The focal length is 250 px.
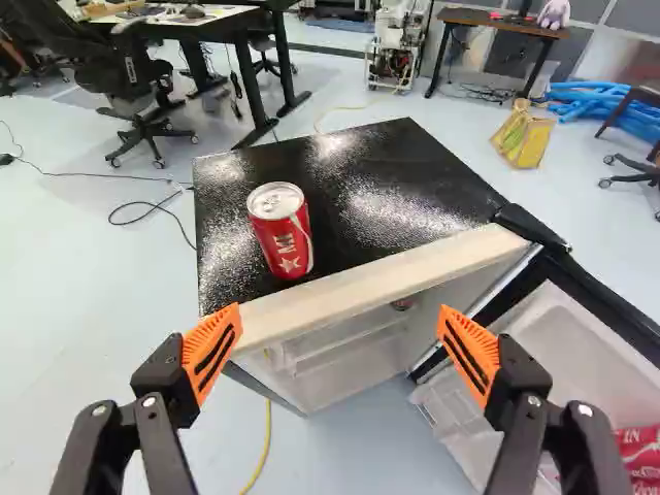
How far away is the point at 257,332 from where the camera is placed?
26.4 cm

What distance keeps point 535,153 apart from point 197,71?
331.2 cm

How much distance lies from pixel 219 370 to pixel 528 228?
39.9cm

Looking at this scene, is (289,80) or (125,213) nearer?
(125,213)

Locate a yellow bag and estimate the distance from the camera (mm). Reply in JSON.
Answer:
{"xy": [525, 134], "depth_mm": 1704}

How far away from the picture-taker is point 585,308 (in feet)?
1.028

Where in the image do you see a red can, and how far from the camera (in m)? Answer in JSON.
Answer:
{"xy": [282, 231], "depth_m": 0.255}

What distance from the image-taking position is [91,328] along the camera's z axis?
3.476 ft

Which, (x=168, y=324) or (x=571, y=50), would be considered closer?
(x=168, y=324)

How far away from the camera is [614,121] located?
2.030 meters

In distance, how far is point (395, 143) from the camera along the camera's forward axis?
49.3 centimetres

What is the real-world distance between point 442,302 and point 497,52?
10.599 feet

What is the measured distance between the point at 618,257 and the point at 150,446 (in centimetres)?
205.1

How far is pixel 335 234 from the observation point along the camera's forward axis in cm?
35.0

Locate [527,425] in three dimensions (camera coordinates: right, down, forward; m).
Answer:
(0.073, 0.066, 0.094)

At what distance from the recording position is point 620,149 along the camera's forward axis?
2043mm

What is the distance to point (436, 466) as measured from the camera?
0.801 meters

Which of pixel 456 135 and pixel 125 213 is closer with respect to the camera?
pixel 125 213

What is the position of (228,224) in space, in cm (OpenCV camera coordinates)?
(-16.5, -4.8, 36.5)
